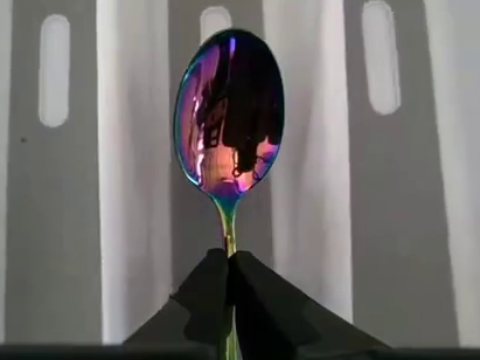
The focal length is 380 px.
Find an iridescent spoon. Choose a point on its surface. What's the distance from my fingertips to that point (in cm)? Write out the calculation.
Where the fingertips would meet: at (231, 269), depth ≈ 10.9 cm
Iridescent spoon: at (229, 97), depth ≈ 10.5 cm
Ahead = object depth − fingertip depth = 10.5 − 10.9 = -0.4 cm
Right of the fingertips ≈ -0.1 cm
Down from the fingertips ≈ -4.8 cm
Straight-line distance = √(ahead² + right² + down²) = √((-0.4)² + (-0.1)² + (-4.8)²) = 4.8 cm
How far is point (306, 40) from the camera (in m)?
0.13
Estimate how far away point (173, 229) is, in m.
0.13
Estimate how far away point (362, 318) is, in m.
0.12
